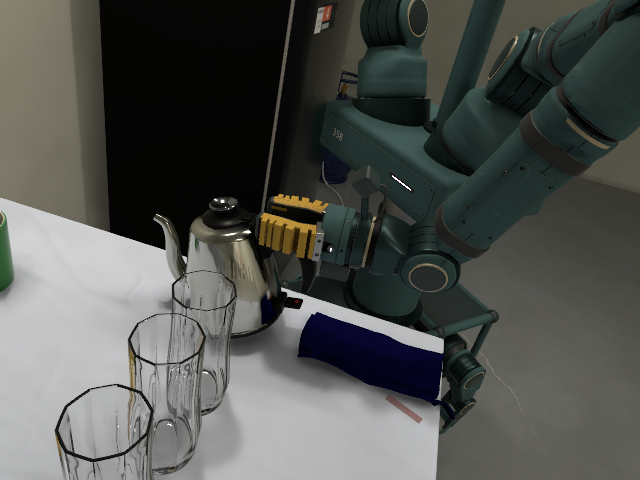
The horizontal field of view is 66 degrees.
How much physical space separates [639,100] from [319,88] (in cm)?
133.8

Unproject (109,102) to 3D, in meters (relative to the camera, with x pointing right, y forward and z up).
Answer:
(-0.686, 1.597, 0.448)

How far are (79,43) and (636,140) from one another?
3690 mm

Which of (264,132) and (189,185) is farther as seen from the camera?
(189,185)

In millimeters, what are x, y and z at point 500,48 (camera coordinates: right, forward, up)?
(1298, 3524, 1377)

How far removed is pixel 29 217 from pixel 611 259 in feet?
9.386

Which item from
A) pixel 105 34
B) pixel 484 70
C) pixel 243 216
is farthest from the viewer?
pixel 484 70

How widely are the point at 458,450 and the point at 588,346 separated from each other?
2.976 ft

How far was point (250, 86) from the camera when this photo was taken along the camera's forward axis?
145.1 centimetres

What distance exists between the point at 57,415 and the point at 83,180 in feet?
4.828

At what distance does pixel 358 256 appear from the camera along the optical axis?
563mm

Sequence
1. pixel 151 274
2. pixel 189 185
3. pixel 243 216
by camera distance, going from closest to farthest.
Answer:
pixel 243 216, pixel 151 274, pixel 189 185

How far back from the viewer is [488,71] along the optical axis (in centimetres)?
361.6

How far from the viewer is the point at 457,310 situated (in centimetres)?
123.7

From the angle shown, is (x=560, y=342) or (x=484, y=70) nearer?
(x=560, y=342)

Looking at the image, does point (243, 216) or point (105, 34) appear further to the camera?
point (105, 34)

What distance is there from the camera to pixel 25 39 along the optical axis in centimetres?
136.5

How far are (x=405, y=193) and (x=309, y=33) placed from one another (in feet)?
2.404

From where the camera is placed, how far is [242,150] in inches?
61.38

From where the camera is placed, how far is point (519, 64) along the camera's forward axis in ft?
2.276

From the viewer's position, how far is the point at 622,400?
1795mm

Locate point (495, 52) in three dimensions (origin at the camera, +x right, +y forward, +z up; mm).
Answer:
(1269, 3544, 1356)

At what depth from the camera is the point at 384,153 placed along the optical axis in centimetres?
88.5
